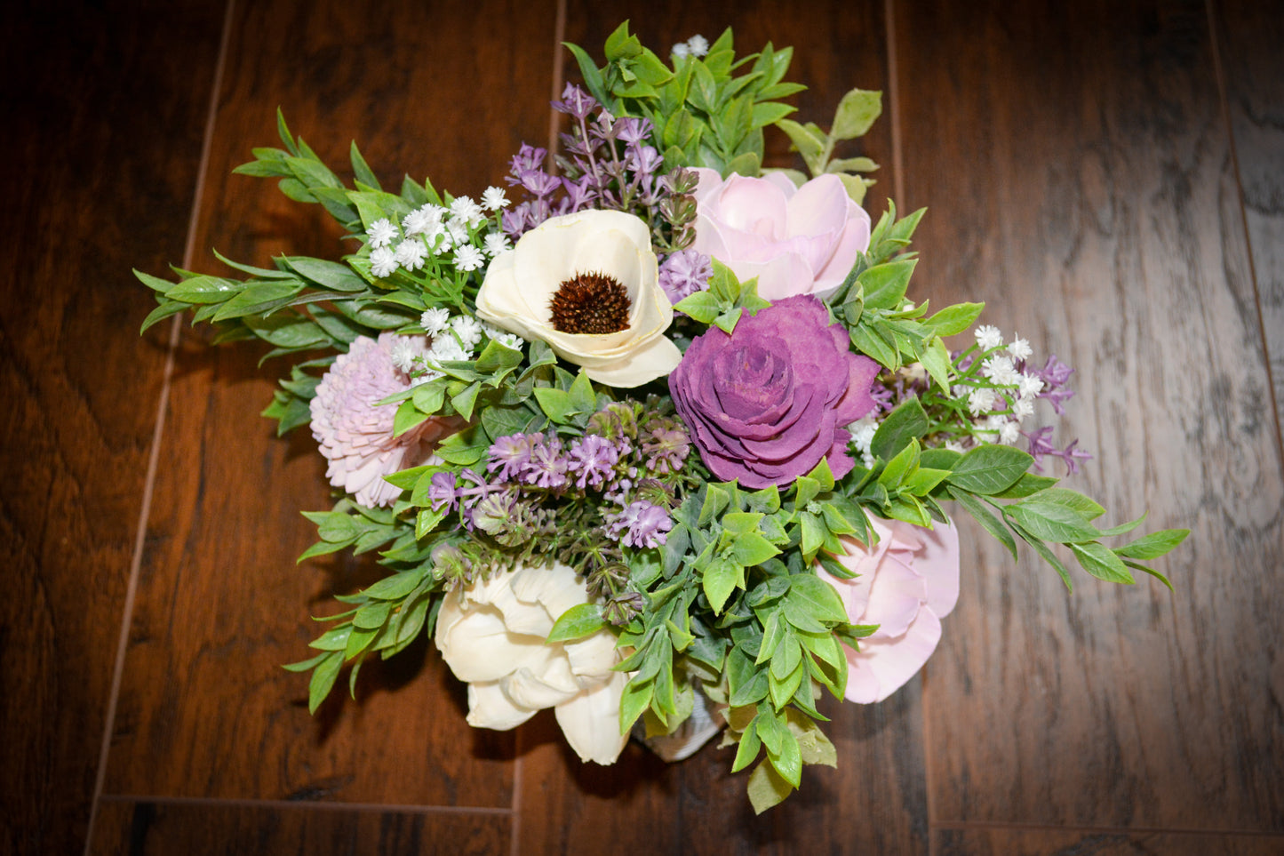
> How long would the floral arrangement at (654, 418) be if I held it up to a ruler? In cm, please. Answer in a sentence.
It's 39.3 cm long.
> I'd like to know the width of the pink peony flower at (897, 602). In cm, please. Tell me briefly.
7.2 cm wide.
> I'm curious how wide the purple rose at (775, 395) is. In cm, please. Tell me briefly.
The purple rose at (775, 395): about 6.5 cm.
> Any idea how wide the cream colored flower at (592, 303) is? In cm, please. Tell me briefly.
7.2 cm, roughly.
